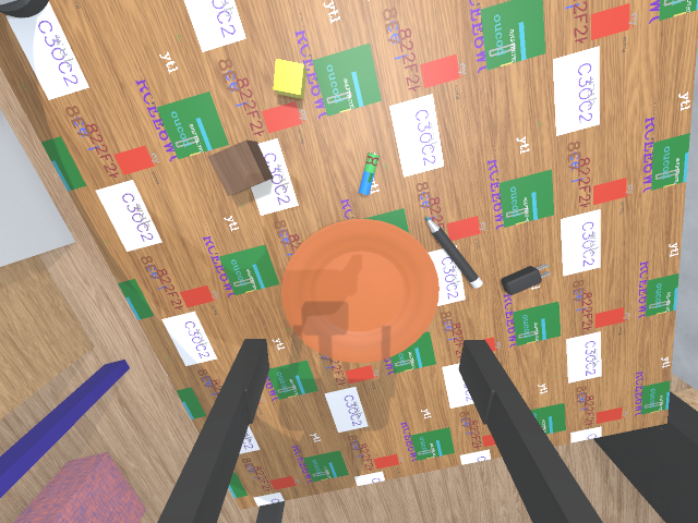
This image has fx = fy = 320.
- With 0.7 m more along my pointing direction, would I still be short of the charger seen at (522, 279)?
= No
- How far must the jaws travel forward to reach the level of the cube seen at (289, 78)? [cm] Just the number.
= 26.8
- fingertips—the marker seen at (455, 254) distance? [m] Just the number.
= 0.307
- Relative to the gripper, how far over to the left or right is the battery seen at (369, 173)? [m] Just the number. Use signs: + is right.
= +0.019
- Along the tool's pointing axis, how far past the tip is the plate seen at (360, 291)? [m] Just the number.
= 0.274
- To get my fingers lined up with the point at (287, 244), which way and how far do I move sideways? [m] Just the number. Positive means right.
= -0.090
